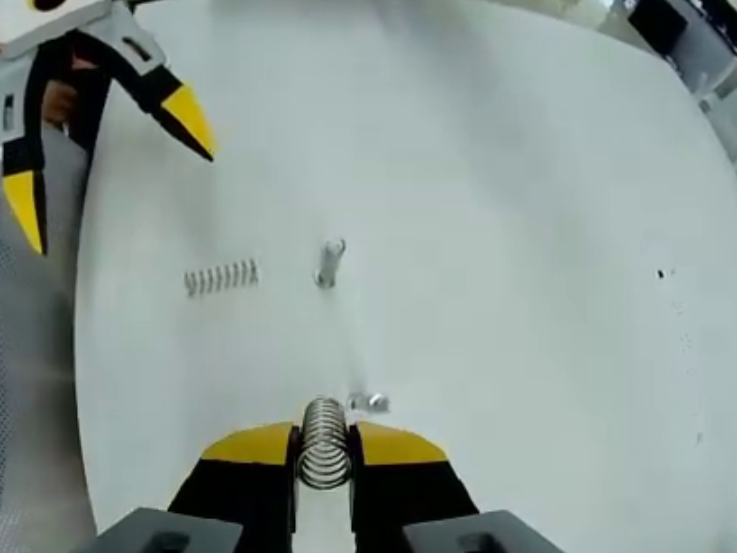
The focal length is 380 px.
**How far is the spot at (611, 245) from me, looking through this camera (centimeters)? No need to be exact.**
35

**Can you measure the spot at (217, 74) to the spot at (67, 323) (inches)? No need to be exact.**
11

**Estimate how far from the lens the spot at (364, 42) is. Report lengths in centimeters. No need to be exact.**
39

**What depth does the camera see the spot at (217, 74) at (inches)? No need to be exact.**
13

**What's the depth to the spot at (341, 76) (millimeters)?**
356

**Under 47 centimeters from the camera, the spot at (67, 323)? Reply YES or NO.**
YES

